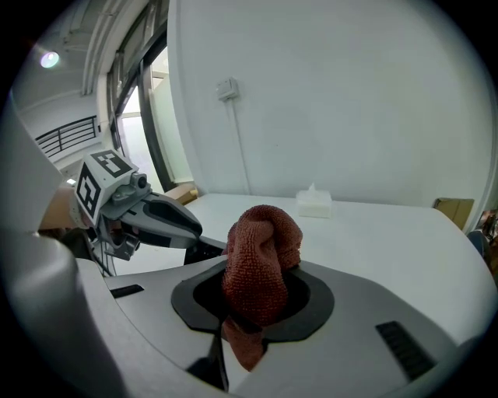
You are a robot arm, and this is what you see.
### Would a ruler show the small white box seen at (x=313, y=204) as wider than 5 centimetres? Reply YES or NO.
YES

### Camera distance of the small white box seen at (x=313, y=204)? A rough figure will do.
31 centimetres

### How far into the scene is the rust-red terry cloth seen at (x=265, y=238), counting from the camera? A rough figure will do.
7 centimetres

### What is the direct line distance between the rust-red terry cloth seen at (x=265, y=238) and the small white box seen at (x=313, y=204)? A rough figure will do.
28 centimetres

